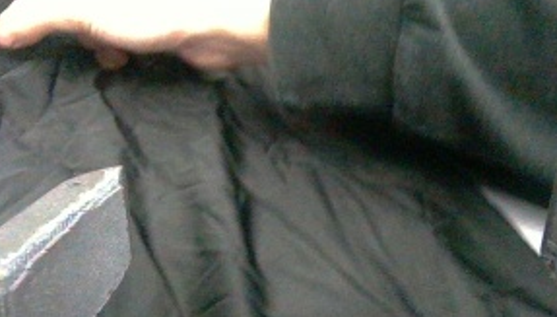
Determine whether the spot at (507, 179) is positioned farther from the camera than the spot at (338, 94). Format: JSON Answer: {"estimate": true}
Quick one: the spot at (328, 281) or the spot at (319, 199), which is farther out from the camera? Format: JSON Answer: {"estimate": "spot at (319, 199)"}
Say the depth of the spot at (365, 232). In centimetres, please. Format: JSON Answer: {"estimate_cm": 18.9}
